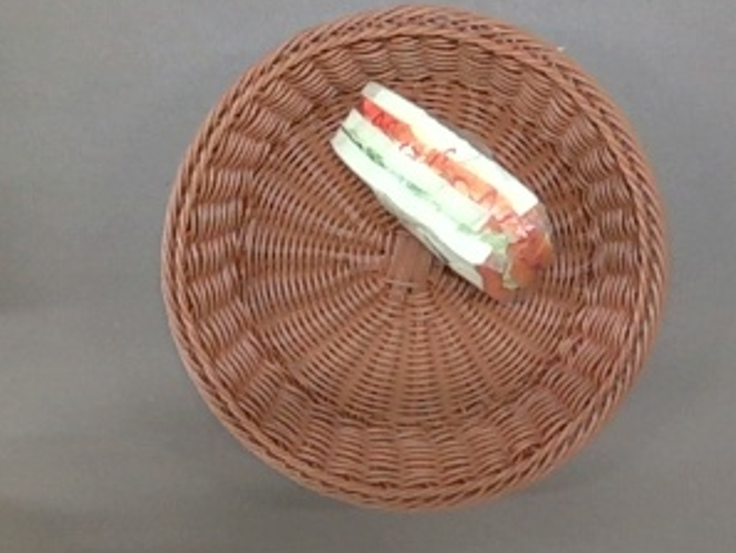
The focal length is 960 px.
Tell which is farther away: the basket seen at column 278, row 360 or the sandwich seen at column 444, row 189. the basket
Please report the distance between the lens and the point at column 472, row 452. 59.1 cm
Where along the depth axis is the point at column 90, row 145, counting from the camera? 61.3 cm
